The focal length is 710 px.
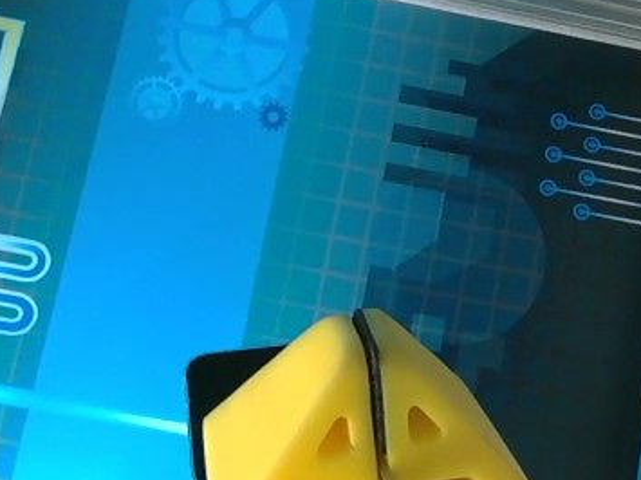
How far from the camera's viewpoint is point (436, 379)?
0.108 meters

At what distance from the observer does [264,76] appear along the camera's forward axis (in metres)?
0.760

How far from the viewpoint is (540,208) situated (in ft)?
2.345

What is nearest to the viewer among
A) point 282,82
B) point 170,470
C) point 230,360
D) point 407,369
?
point 407,369

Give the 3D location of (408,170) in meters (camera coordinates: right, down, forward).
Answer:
(0.093, -0.072, 0.732)

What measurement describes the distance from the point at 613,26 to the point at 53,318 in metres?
0.644

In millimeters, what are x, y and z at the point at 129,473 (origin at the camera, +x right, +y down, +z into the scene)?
(-184, 229, 711)

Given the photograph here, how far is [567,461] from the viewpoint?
67.4 cm

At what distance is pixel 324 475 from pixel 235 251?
63.8 centimetres

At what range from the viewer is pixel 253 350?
20.6 cm

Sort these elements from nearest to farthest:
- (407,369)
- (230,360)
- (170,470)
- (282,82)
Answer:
(407,369)
(230,360)
(170,470)
(282,82)

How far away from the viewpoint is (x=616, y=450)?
671 mm

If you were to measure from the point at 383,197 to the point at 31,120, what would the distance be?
1.206 feet

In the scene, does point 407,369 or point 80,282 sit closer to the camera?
point 407,369

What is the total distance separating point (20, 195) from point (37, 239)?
48 mm

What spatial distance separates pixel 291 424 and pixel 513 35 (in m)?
0.715

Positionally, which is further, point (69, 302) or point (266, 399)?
point (69, 302)

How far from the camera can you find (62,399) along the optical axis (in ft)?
2.382

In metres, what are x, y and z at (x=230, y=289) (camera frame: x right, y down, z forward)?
(-0.088, 0.051, 0.730)

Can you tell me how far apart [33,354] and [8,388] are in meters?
0.040

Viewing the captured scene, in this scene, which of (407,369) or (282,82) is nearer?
(407,369)

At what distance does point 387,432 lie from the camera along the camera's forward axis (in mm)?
103

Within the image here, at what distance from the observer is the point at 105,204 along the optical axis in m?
0.753
